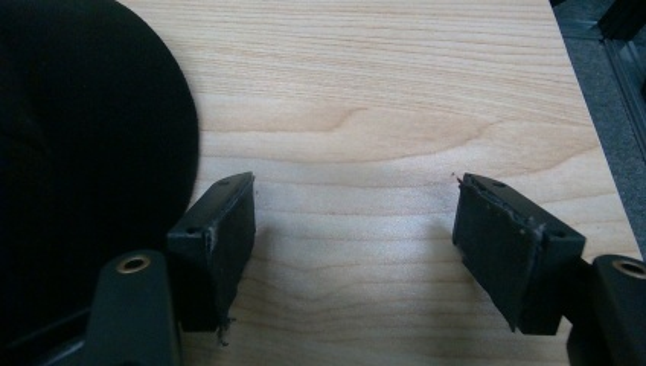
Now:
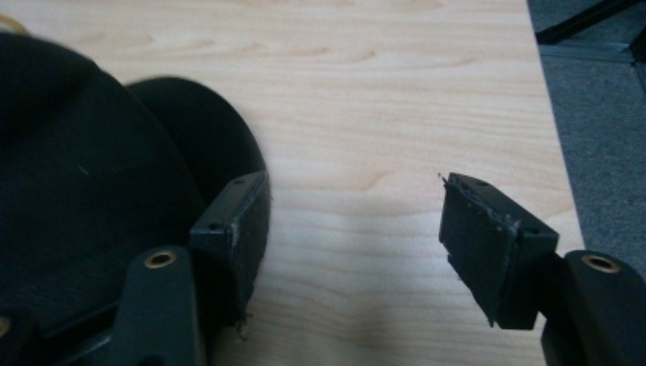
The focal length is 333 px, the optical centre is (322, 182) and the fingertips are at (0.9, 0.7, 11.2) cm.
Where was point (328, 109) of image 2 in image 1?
[282, 36]
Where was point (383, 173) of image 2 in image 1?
[354, 109]
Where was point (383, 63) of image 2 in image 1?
out of view
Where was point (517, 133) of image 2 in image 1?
[521, 60]
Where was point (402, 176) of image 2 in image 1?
[379, 112]
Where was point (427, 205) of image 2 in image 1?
[413, 145]
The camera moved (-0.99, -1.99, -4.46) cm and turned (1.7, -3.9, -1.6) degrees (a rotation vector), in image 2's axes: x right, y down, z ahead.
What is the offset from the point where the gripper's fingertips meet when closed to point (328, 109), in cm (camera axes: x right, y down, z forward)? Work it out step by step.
Match in image 1: (282, 36)
Lens distortion: small
Without the rotation = (282, 36) rotated by (-1.7, 3.9, 1.6) degrees = (309, 48)
Disparity in y = 48 − 109 = -61 px
Pixels from centre = 48 − 182 = -134 px
Depth = (focal length × move down − pixels from centre × move ahead) ÷ disparity = (333 × (-1.99) − (-134) × (-4.46)) ÷ (-61) = (-662.67 − 597.64) ÷ (-61) = -1260.31 ÷ (-61) = 20.7 cm
Right of the camera = (x − centre x) × depth ÷ focal length = (328 − 322) × 20.7 ÷ 333 = 0.4 cm
Down from the camera = (y − centre y) × depth ÷ focal length = (109 − 182) × 20.7 ÷ 333 = -4.5 cm
From the fingertips = (right, down, depth) − fingertips = (0.4, -4.5, 20.7) − (0.9, 0.7, 11.2) = (-0.5, -5.2, 9.5) cm
Between the fingers? no
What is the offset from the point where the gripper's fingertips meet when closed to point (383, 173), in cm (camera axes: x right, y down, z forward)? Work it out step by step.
Match in image 1: (354, 109)
Lens distortion: small
Without the rotation = (354, 109) rotated by (-1.7, 3.9, 1.6) degrees = (379, 120)
Disparity in y = 120 − 173 = -53 px
Pixels from centre = 120 − 182 = -62 px
Depth = (focal length × move down − pixels from centre × move ahead) ÷ disparity = (333 × (-1.99) − (-62) × (-4.46)) ÷ (-53) = (-662.67 − 276.52) ÷ (-53) = -939.19 ÷ (-53) = 17.7 cm
Right of the camera = (x − centre x) × depth ÷ focal length = (383 − 322) × 17.7 ÷ 333 = 3.2 cm
Down from the camera = (y − centre y) × depth ÷ focal length = (173 − 182) × 17.7 ÷ 333 = -0.5 cm
From the fingertips = (right, down, depth) − fingertips = (3.2, -0.5, 17.7) − (0.9, 0.7, 11.2) = (2.3, -1.2, 6.5) cm
Between the fingers? no
